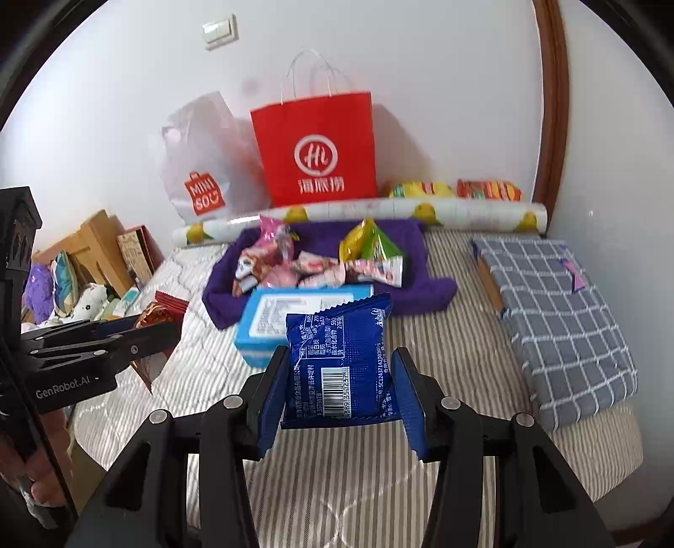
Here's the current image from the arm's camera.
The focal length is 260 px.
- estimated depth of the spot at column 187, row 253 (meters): 0.542
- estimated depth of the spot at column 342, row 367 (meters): 0.107
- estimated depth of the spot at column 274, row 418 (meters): 0.082
